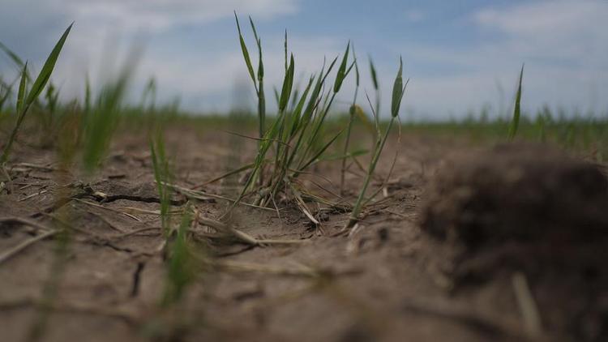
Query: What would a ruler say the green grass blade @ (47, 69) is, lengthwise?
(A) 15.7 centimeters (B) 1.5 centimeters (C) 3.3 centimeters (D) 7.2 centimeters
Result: D
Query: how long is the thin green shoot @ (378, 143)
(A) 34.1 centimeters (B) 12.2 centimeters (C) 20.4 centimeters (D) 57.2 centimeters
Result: B
